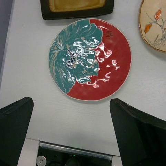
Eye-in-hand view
Question: My fingers vs the red-teal plate at (90, 59): how far apart, left to right? Round it.
Answer: 4 cm right

Question: What's the along-axis gap between the gripper tips and the red-teal plate at (90, 59)? Round it.
Answer: 20 cm

